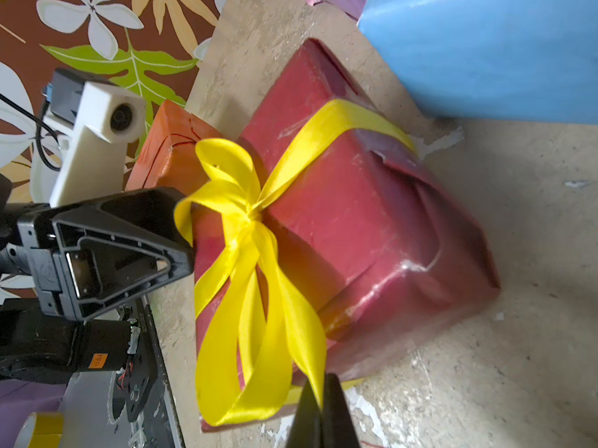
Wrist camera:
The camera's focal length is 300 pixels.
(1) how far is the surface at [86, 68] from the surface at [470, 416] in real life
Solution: About 719 mm apart.
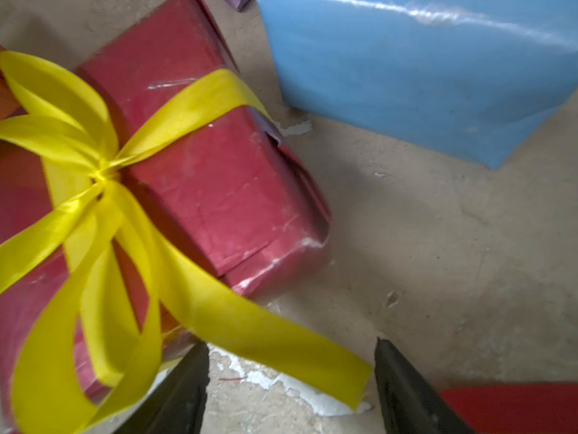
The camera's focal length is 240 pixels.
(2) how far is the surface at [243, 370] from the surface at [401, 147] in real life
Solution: About 162 mm apart.
